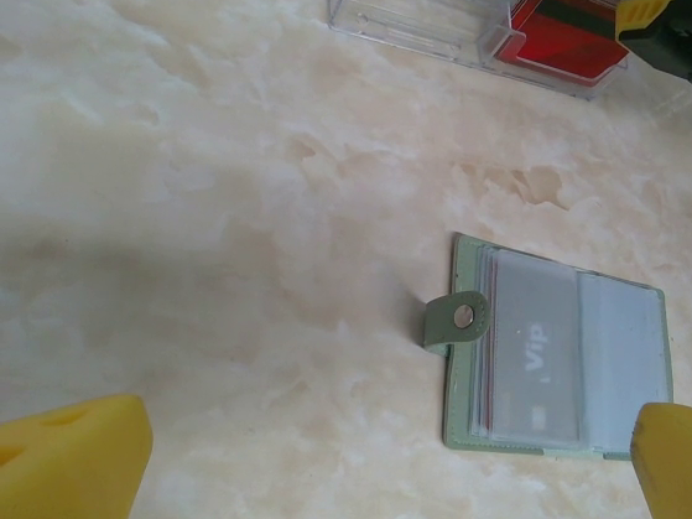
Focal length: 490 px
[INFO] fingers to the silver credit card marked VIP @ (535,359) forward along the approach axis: 130 millimetres.
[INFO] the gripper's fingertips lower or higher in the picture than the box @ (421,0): Lower.
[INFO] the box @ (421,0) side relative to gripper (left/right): Right.
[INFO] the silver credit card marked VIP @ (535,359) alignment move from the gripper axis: Right by 74 millimetres, then down by 90 millimetres.
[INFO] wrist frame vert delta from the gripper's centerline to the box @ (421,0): Up by 77 millimetres.
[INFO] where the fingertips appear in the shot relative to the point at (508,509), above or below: Above.
